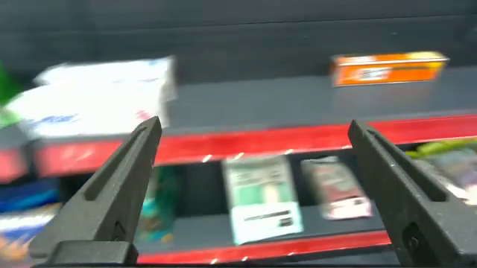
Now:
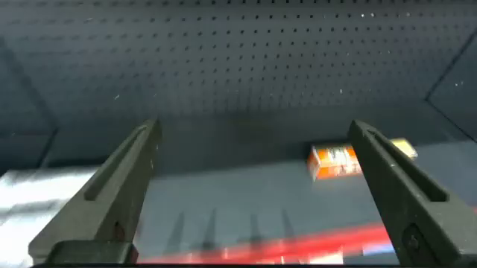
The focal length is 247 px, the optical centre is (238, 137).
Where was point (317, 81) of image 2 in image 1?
[342, 12]
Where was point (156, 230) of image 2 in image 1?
[189, 110]
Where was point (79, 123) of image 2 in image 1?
[122, 51]
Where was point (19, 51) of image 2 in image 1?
out of view
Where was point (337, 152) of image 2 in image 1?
[362, 56]
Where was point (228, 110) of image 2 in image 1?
[255, 42]
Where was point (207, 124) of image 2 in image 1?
[236, 52]
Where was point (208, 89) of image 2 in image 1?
[237, 18]
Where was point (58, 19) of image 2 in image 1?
out of view
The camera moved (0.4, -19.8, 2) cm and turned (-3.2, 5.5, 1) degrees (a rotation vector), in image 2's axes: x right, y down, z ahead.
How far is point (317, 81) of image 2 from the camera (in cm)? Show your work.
Same point in image 1: (342, 12)
Lens distortion: small
With the camera's turn undone = (342, 12) rotated by (3.2, -5.5, -1) degrees = (315, -3)
Shift in y = -3 - 81 = -84 px
Pixels from centre = -3 - 137 = -140 px
Depth = (focal length * move down - pixels from centre * move ahead) / shift = (247 * (-19.8) - (-140) * 2) / (-84) = (-4890.6 - (-280)) / (-84) = -4610.6 / (-84) = 54.9 cm
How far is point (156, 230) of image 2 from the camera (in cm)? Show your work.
Same point in image 1: (189, 110)
Lens distortion: small
With the camera's turn undone = (189, 110) rotated by (3.2, -5.5, -1) degrees = (163, 96)
Shift in y = 96 - 230 = -134 px
Pixels from centre = 96 - 137 = -41 px
Depth = (focal length * move down - pixels from centre * move ahead) / shift = (247 * (-19.8) - (-41) * 2) / (-134) = (-4890.6 - (-82)) / (-134) = -4808.6 / (-134) = 35.9 cm
